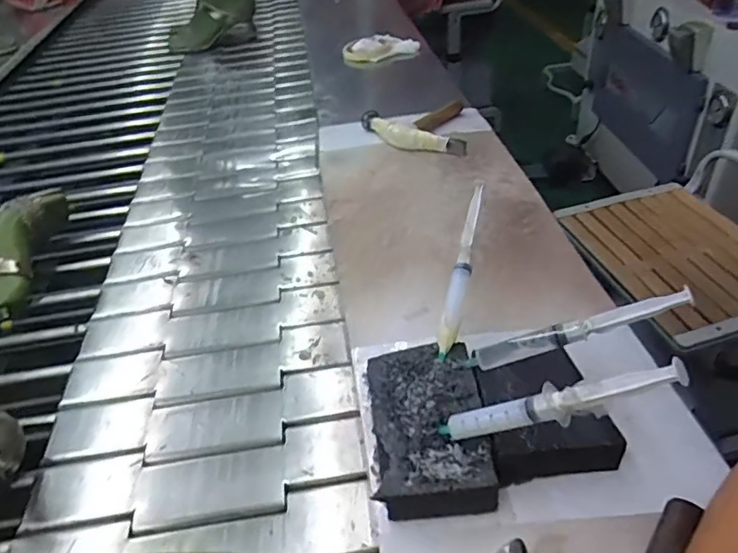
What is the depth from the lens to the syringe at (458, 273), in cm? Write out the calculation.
Edge pixels: (481, 183), (441, 361)
Real span parallel to the image plane: about 15.5 cm
Span in pixels = sqrt((481 - 441)^2 + (361 - 183)^2) = 182 px
Focal length: about 570 px
Distance = focal length * real span / span in pixels = 570 * 15.5 / 182 = 48.5 cm
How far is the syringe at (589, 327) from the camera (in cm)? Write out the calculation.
Edge pixels: (466, 363), (693, 295)
Real span parallel to the image plane: about 17.3 cm
Span in pixels = sqrt((693 - 466)^2 + (363 - 295)^2) = 237 px
Distance = focal length * real span / span in pixels = 570 * 17.3 / 237 = 41.6 cm
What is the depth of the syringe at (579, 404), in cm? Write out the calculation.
Edge pixels: (441, 434), (686, 373)
Real span parallel to the image plane: about 15.5 cm
Span in pixels = sqrt((686 - 441)^2 + (434 - 373)^2) = 252 px
Distance = focal length * real span / span in pixels = 570 * 15.5 / 252 = 35.1 cm
